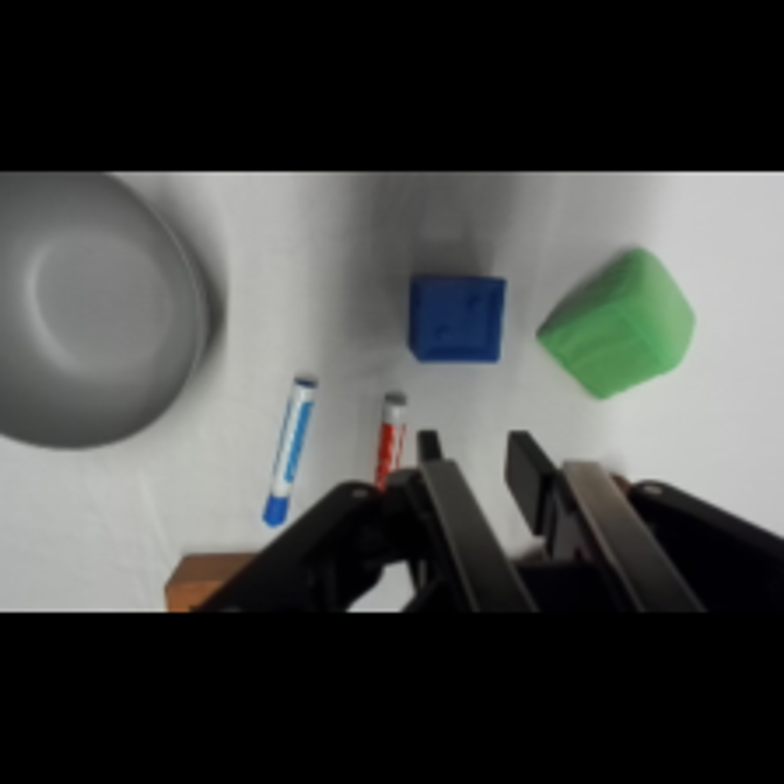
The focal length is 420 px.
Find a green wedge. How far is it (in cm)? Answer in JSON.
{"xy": [617, 323], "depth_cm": 30.5}
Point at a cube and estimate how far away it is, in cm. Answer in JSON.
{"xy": [456, 320], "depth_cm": 28.4}
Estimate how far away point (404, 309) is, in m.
0.329
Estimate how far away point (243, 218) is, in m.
0.303
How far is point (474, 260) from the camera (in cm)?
32.3
